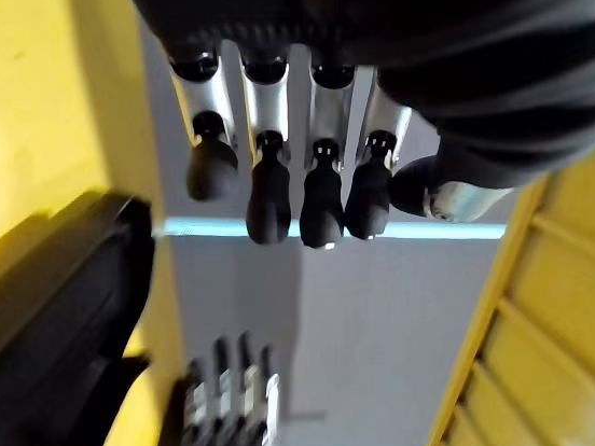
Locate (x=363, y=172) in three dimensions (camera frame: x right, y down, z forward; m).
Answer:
(0.027, -0.021, 0.140)

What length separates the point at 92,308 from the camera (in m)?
0.199

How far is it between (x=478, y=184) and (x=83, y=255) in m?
0.192

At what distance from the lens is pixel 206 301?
0.841m

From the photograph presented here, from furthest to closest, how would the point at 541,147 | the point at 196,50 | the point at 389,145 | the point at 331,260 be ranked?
the point at 331,260, the point at 389,145, the point at 196,50, the point at 541,147

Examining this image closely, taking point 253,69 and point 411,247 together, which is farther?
point 411,247

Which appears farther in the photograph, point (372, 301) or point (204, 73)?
point (372, 301)

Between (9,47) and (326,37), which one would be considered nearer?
(326,37)

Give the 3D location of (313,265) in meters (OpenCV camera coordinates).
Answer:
(0.039, 0.108, 0.834)

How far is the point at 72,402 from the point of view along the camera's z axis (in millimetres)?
188

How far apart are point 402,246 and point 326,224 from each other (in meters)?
0.755

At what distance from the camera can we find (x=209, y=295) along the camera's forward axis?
83.7 centimetres

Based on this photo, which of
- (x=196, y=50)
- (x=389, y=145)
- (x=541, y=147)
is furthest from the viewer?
(x=389, y=145)

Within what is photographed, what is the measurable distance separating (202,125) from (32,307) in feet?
0.361

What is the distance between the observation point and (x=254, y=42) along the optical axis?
0.079m

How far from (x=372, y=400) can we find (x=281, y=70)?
1123 millimetres

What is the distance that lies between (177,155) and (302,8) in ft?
2.265

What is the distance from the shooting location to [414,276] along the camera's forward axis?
2.880 feet

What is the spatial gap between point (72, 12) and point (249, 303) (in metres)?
0.715

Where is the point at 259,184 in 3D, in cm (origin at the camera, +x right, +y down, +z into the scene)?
(-1.6, -1.5, 13.8)

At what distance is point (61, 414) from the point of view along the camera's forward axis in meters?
0.180

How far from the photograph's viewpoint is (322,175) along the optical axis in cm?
14.4

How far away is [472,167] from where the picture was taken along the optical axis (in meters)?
0.081
